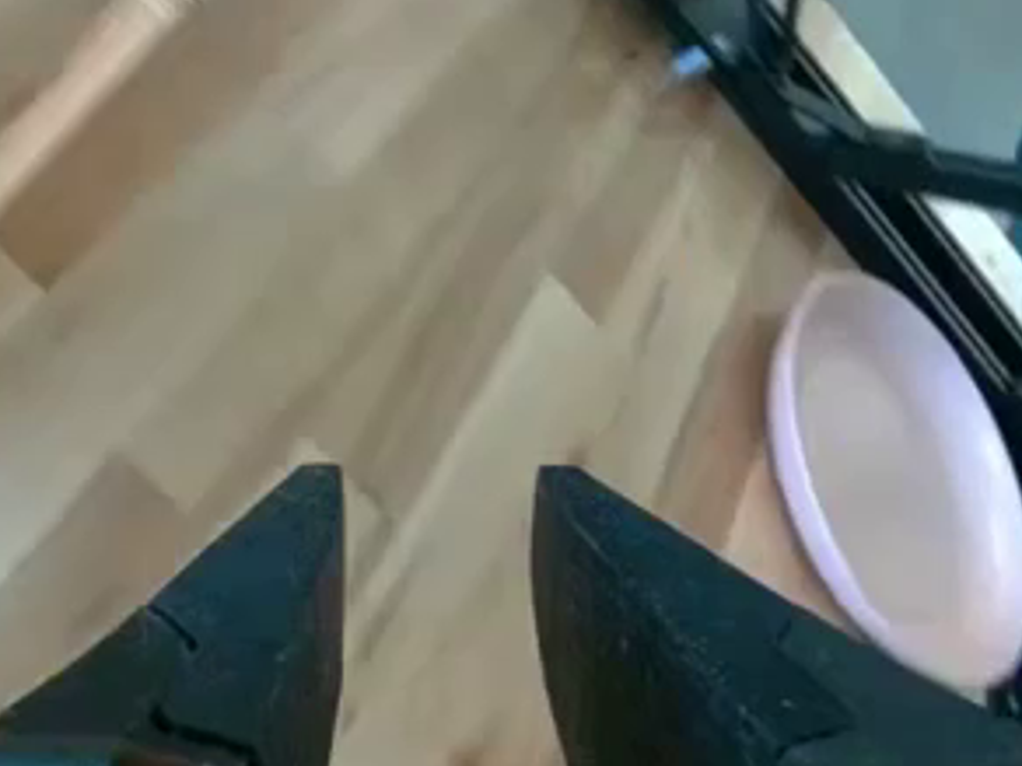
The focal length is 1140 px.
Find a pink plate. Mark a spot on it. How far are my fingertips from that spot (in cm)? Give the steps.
Where the fingertips would meet: pixel (455, 520), depth ≈ 11.0 cm
Pink plate: pixel (890, 456), depth ≈ 58.2 cm
Forward = object depth - fingertip depth = 58.2 - 11.0 = 47.2 cm
Right of the fingertips ≈ 26.8 cm
Down from the fingertips ≈ 5.0 cm
Straight-line distance = √(forward² + right² + down²) = √(47.2² + 26.8² + 5.0²) = 54.5 cm
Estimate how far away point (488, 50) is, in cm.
49.5
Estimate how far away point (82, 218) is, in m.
0.34
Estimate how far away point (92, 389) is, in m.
0.32
